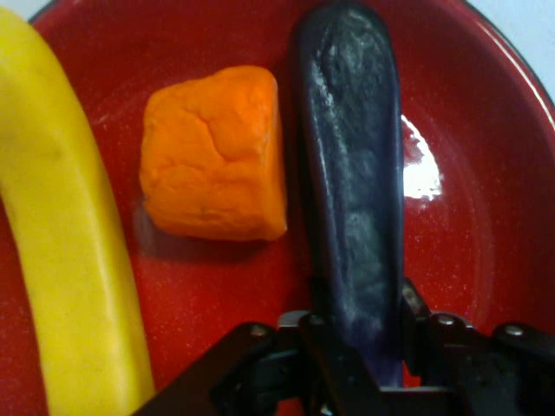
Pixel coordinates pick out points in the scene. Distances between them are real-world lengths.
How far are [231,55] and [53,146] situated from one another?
8.4 cm

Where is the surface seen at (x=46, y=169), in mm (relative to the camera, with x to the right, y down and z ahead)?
(-79, -13, 181)

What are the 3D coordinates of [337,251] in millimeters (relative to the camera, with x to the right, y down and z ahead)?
(18, 14, 161)

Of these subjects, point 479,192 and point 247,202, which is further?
point 479,192

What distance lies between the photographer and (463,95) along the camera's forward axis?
22.0 cm

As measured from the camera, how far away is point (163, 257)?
224 mm

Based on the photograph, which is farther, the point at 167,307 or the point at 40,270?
the point at 167,307

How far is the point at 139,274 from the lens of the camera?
8.75 inches

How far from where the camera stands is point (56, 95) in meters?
0.180

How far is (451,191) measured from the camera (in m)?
0.229

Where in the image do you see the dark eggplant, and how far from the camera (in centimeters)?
[353, 181], 16.1 centimeters

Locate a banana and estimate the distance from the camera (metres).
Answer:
(60, 243), 0.182 metres

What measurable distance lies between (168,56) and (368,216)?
0.379ft

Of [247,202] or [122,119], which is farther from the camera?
[122,119]

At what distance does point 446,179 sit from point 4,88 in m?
0.173

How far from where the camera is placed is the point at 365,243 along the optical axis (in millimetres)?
163

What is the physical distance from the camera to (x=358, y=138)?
161 mm

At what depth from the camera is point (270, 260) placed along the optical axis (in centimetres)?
22.4

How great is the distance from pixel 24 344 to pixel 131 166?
0.082m
